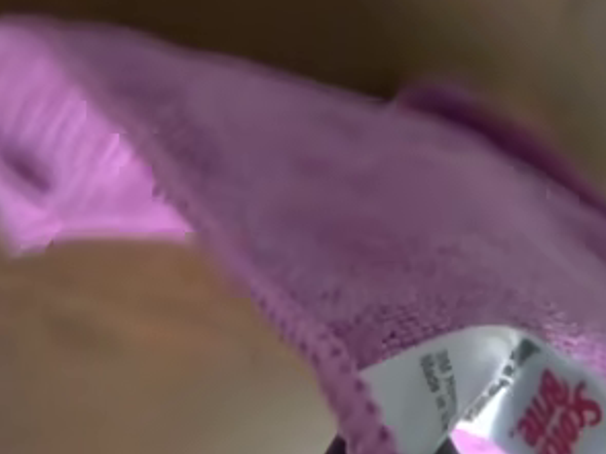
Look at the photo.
Question: Can you measure the point at (239,364) to the point at (379,38)?
[A] 10.6 centimetres
[B] 17.1 centimetres
Answer: B

Question: Between the point at (537,93) and the point at (372,64), what's the distance?
[A] 16.5 centimetres
[B] 8.3 centimetres
[C] 32.7 centimetres
Answer: A

Question: Quick one: depth of the point at (537,93)?
[A] 61.9 centimetres
[B] 43.5 centimetres
Answer: B

Question: What is the depth value of the point at (372,64)?
[A] 32.7 centimetres
[B] 21.4 centimetres
Answer: A

Question: Can you tell how far the point at (379,38) is from the camera?
[A] 19.8 centimetres
[B] 12.1 centimetres
[C] 32.4 centimetres
[D] 53.0 centimetres
Answer: C

Question: How far apart, point to point, are the point at (237,346) and the point at (504,111)?
[A] 36.3 centimetres
[B] 22.6 centimetres
Answer: B

Question: How far off is the point at (237,346) from whoever took this picture?
[A] 18.9 centimetres
[B] 11.4 centimetres
[C] 31.5 centimetres
[D] 52.4 centimetres
Answer: C

